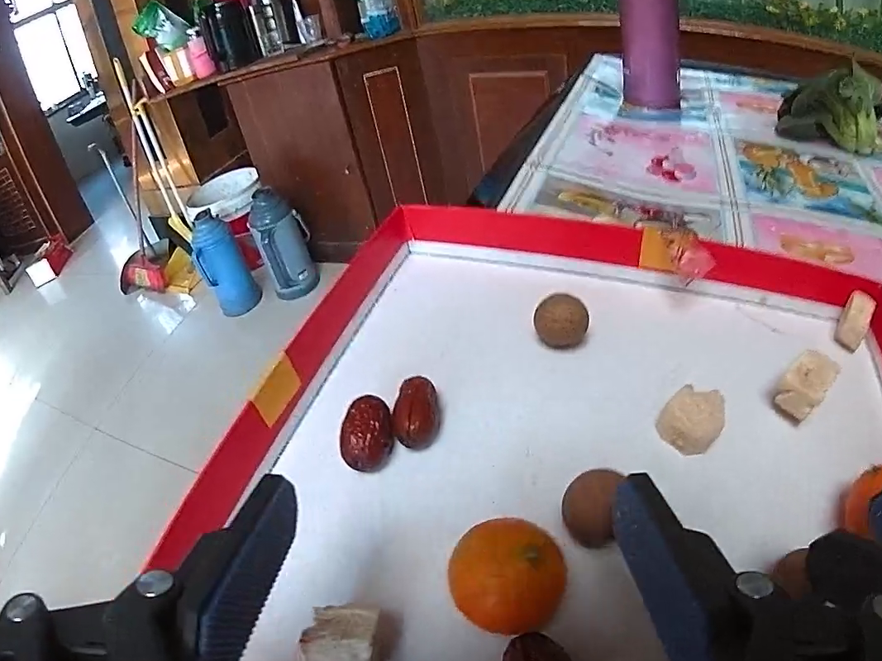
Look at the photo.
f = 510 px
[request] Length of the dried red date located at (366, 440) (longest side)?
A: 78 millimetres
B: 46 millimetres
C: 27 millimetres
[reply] C: 27 millimetres
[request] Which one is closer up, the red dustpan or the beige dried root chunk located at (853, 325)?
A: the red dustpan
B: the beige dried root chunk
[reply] B: the beige dried root chunk
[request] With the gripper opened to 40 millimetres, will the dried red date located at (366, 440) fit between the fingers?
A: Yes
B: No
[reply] A: Yes
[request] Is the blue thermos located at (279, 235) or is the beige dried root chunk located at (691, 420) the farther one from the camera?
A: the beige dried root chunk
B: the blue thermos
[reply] B: the blue thermos
